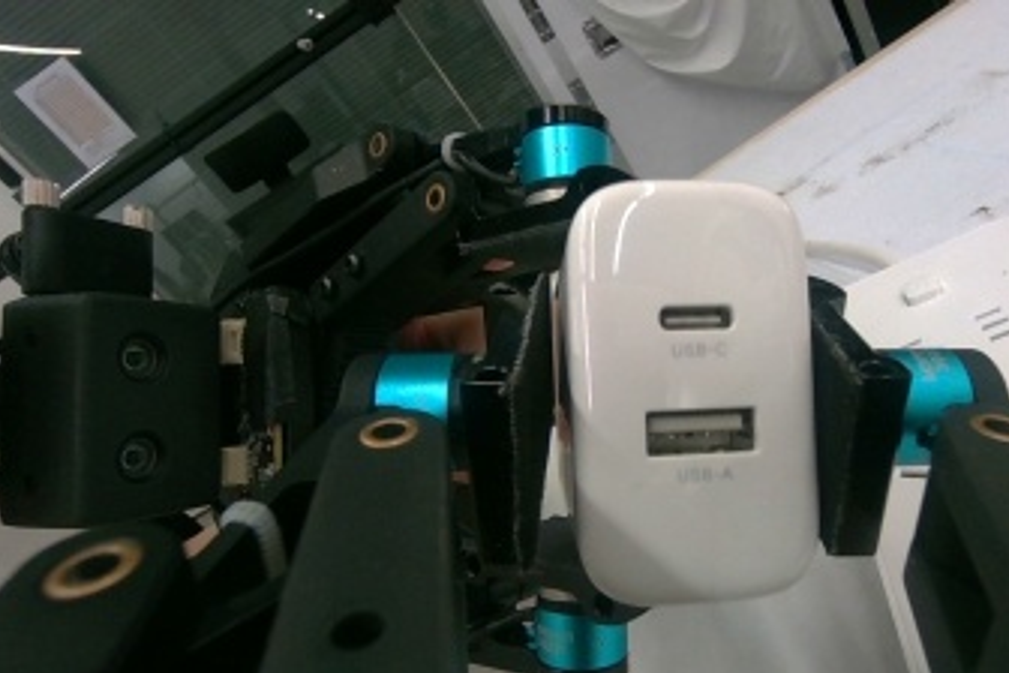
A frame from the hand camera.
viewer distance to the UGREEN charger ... 4 inches
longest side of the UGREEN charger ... 2 inches
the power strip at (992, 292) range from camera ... 9 inches
